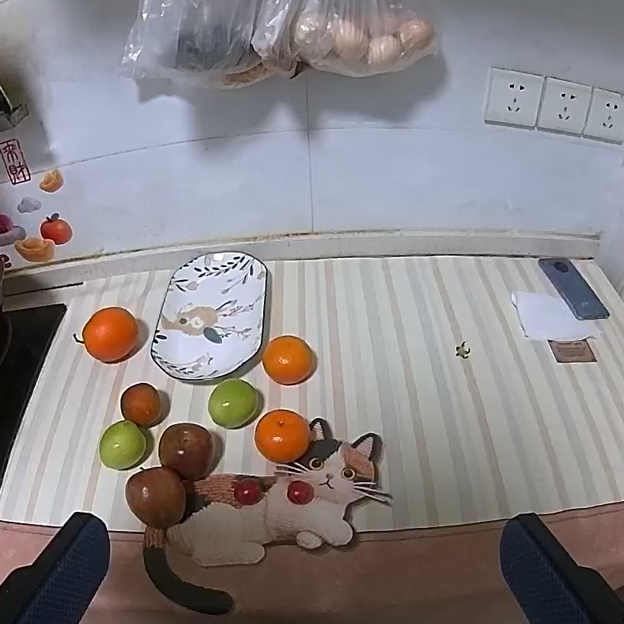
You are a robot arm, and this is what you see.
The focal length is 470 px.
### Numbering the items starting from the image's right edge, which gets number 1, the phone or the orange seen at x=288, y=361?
the phone

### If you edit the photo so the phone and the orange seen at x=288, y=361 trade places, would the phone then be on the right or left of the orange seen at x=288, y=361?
left

